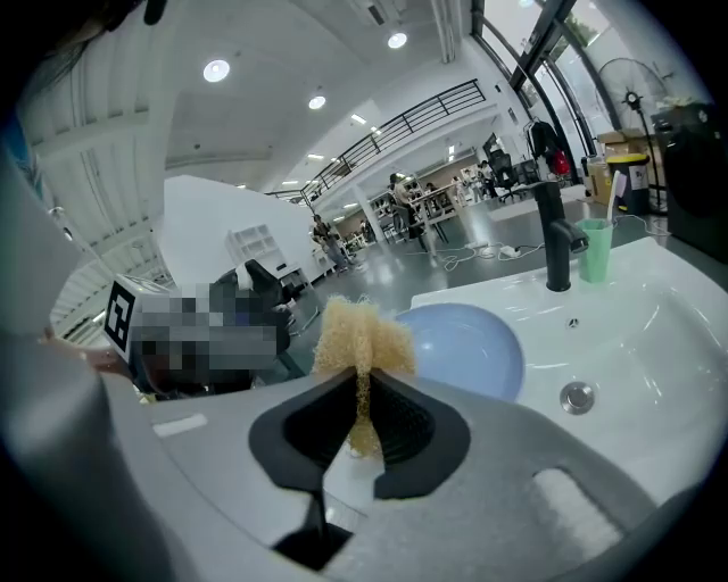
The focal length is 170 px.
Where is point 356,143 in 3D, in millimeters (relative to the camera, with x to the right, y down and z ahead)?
(-196, -4677, 4733)

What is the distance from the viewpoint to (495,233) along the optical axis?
1.69 meters

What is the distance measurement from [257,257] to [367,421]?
3.85 meters

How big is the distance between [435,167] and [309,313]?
248.86 inches

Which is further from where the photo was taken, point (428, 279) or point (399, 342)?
point (428, 279)

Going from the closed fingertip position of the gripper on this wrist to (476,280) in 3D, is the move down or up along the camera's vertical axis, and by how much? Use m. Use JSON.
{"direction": "up", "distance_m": 0.091}

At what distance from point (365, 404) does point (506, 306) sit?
291 millimetres

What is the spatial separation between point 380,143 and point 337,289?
5032 mm

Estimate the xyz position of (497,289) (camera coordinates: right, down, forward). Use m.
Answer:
(0.263, 0.008, 0.284)

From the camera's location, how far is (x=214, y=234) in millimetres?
2614

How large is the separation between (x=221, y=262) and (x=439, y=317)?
3700 mm

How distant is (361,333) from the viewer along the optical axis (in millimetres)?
107

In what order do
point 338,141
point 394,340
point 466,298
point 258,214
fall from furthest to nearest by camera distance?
point 338,141 > point 258,214 > point 466,298 > point 394,340

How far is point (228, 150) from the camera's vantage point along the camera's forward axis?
3610mm

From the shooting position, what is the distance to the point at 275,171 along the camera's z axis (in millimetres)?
5202

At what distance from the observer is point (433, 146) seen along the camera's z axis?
417.1 centimetres

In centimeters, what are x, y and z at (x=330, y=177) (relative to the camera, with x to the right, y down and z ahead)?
(-120.7, -404.2, 580.0)

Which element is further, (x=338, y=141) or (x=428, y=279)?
(x=338, y=141)

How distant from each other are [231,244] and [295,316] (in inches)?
76.70

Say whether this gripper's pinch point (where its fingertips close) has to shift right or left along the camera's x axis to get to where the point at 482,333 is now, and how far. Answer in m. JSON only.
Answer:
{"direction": "right", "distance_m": 0.171}

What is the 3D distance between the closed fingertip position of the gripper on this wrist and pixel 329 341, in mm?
22

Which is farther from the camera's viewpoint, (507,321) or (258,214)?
(258,214)

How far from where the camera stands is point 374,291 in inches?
79.93

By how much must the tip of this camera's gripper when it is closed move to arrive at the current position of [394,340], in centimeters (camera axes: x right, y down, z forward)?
(2.8, -1.6, 0.6)

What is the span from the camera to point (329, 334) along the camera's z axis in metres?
0.11

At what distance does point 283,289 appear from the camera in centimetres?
181.0

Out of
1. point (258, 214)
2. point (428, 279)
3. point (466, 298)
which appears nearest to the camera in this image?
point (466, 298)
